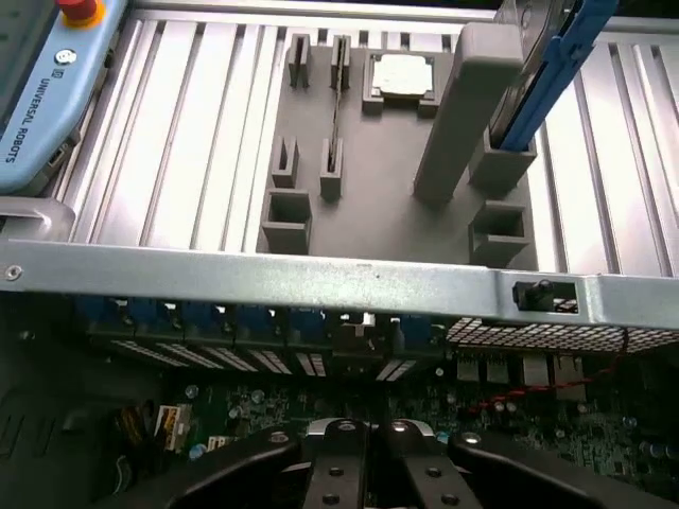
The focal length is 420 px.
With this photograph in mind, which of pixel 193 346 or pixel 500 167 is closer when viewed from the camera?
pixel 193 346

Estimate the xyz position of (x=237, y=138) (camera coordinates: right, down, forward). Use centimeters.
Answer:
(-8.9, -10.6, 36.5)

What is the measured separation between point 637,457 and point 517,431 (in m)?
0.073

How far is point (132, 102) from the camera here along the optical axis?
0.379m

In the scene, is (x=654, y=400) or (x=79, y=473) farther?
(x=654, y=400)

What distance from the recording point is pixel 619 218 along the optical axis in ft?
1.083

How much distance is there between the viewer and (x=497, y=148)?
307 millimetres

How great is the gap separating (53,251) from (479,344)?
0.205 m

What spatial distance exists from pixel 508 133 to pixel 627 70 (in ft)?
0.666

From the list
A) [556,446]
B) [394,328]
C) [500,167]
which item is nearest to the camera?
[394,328]

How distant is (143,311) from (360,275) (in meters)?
0.087

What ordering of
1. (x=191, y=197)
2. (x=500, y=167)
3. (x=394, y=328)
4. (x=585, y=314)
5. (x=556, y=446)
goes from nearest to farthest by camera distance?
(x=585, y=314) → (x=394, y=328) → (x=556, y=446) → (x=500, y=167) → (x=191, y=197)

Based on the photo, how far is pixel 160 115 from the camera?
37.3cm

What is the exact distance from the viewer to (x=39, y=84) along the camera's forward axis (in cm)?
34.3

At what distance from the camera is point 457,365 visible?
25.3 centimetres

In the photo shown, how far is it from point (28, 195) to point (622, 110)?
0.511 m

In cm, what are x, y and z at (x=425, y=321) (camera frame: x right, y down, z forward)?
(3.2, 2.3, 15.3)

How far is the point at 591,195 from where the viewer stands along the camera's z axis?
339 mm

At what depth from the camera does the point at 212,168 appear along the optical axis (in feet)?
1.158

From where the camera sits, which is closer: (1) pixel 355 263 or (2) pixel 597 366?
(1) pixel 355 263

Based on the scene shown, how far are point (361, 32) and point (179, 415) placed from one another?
377mm

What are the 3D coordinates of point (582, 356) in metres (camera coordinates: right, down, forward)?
(0.143, 0.057, 0.241)

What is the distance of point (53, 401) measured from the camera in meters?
0.162
